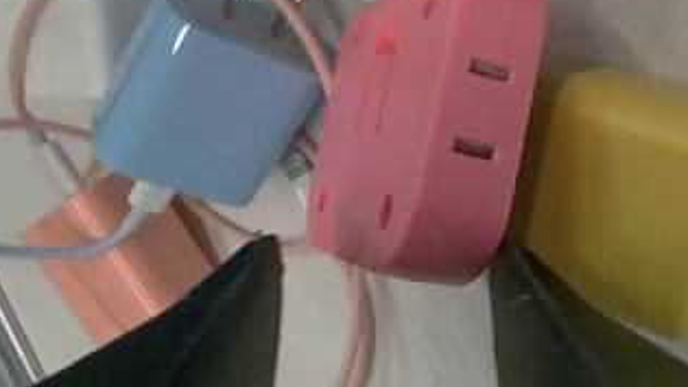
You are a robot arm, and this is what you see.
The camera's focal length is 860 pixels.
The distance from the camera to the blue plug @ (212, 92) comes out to 7.3 in.
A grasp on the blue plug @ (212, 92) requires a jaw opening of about 1.6 in.
